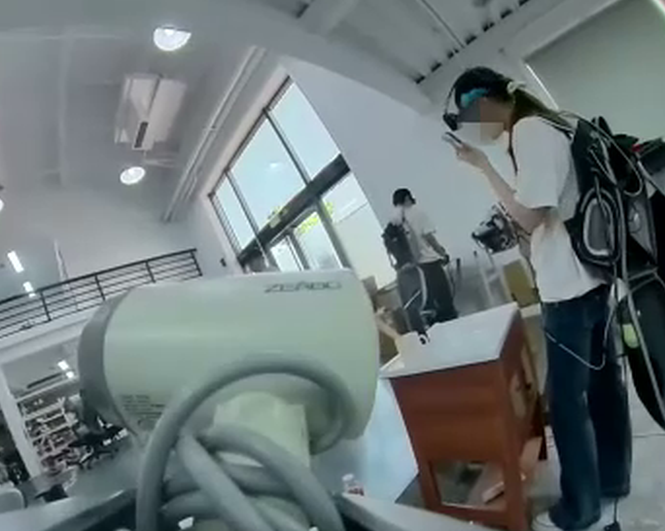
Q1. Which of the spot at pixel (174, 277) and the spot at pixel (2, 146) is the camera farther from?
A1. The spot at pixel (174, 277).

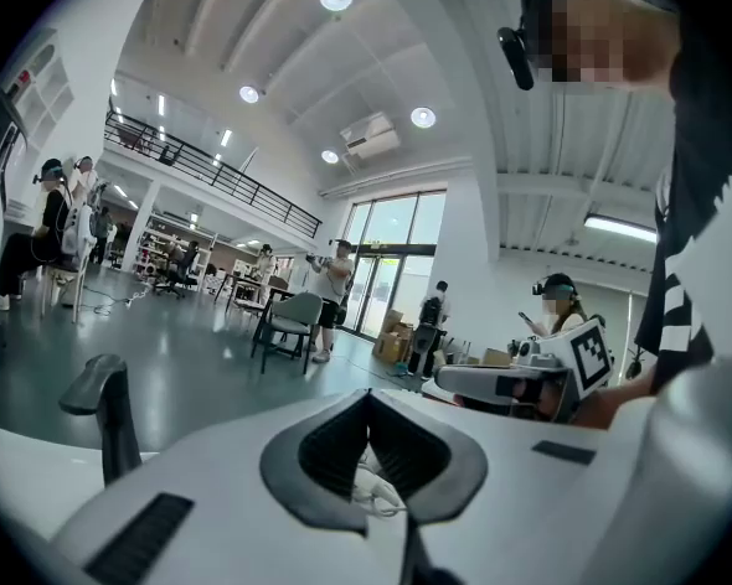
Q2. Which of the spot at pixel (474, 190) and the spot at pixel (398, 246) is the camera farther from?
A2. The spot at pixel (398, 246).

